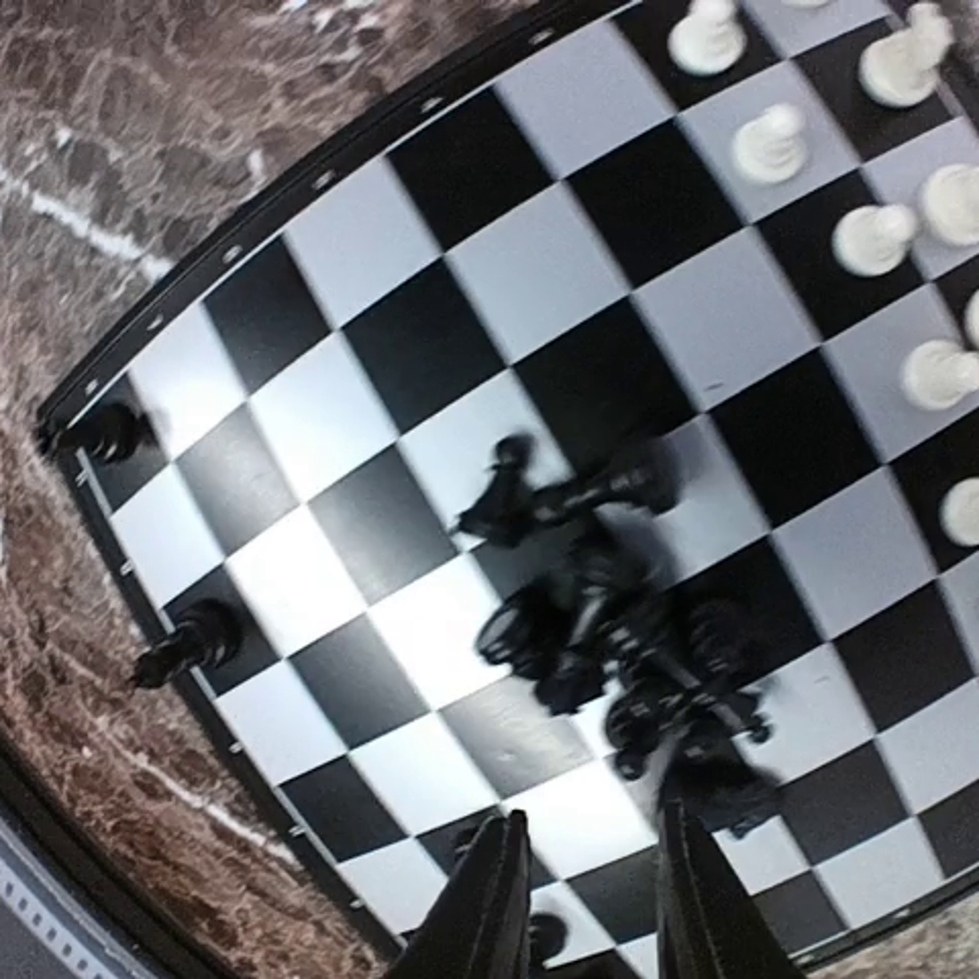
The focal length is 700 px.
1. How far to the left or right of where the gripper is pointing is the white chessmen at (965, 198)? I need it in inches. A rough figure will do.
Right 3 in.
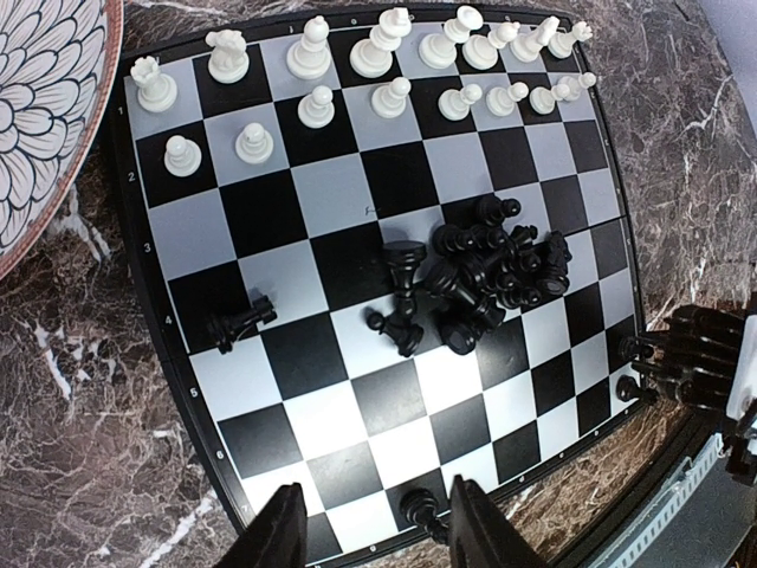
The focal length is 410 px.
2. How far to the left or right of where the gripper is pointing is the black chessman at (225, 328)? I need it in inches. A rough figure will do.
Left 2 in.
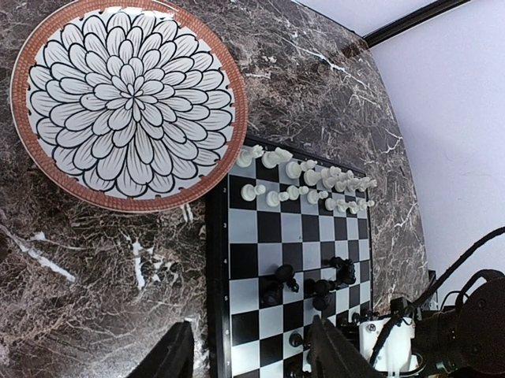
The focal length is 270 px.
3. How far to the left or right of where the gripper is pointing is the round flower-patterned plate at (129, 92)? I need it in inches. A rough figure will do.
Left 4 in.
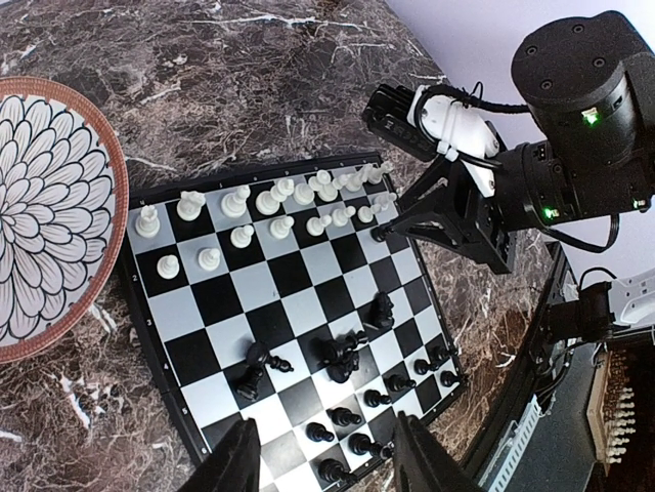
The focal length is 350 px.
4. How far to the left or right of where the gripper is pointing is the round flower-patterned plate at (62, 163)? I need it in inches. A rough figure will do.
Left 8 in.
